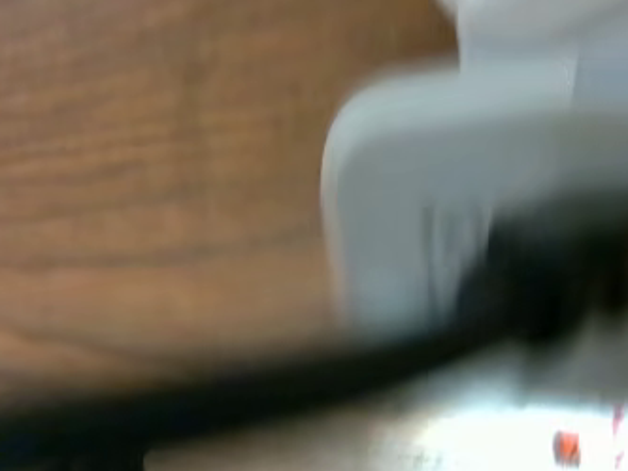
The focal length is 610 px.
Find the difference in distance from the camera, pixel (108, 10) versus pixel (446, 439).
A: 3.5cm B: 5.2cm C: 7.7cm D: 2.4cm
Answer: A
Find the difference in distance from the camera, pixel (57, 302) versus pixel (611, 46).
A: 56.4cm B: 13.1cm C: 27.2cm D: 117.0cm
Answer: B
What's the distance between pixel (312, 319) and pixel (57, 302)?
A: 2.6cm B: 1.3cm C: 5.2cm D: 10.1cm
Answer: D
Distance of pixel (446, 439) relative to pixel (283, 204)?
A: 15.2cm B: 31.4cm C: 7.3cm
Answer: C
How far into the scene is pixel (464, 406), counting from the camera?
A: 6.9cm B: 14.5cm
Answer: B
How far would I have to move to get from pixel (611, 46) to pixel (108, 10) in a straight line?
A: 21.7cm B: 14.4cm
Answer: B
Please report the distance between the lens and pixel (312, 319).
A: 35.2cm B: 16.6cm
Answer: B
